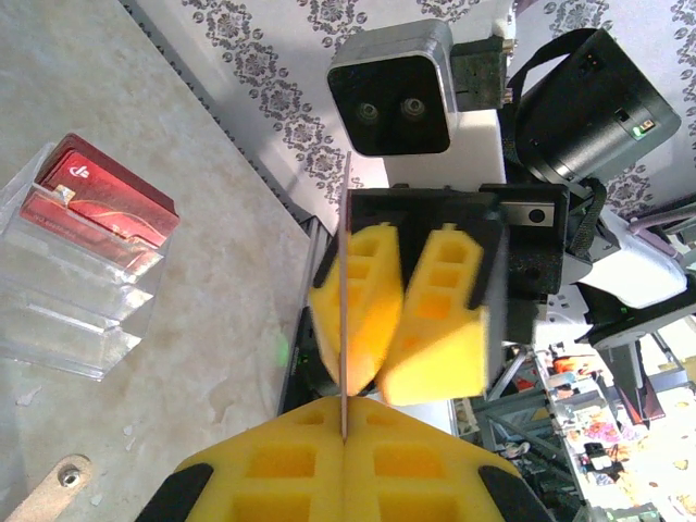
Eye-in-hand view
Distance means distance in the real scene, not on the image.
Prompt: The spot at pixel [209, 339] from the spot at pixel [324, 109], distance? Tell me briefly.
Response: About 40 centimeters, straight-line.

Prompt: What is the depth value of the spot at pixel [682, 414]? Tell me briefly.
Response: Maybe 329 centimeters.

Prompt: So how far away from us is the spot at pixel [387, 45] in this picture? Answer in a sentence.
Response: The spot at pixel [387, 45] sits about 15 centimeters away.

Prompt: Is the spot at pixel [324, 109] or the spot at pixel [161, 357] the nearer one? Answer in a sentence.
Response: The spot at pixel [161, 357] is closer.

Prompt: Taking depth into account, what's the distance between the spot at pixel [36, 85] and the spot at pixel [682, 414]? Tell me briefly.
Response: 434 centimeters

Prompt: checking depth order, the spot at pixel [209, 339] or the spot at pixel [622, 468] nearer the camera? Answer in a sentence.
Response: The spot at pixel [209, 339] is closer to the camera.

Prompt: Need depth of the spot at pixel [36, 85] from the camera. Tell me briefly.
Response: Close to 36 centimeters.

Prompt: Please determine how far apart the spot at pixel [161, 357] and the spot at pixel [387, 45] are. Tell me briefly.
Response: About 31 centimeters.

